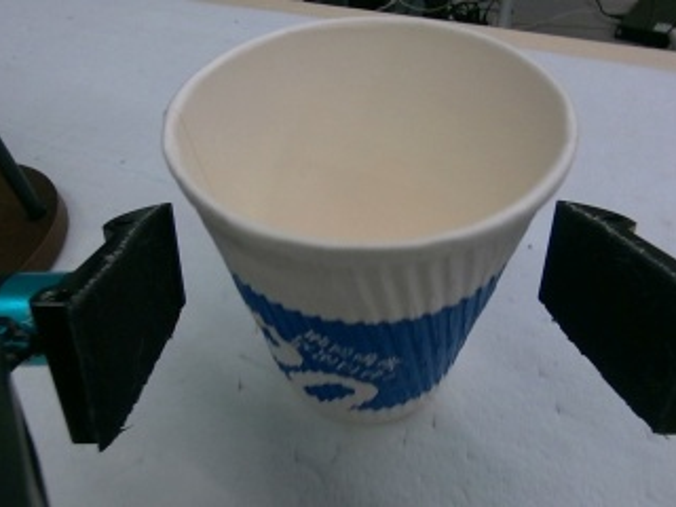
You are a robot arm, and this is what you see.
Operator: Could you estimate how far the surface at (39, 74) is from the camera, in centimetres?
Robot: 30.4 cm
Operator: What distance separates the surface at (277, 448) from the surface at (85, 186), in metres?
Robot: 0.163 m
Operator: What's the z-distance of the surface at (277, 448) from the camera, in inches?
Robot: 5.3 in
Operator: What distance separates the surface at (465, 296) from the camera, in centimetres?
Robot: 7.7 cm
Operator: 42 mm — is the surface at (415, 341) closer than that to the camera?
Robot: no
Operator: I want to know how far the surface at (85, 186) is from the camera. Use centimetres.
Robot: 22.0 cm
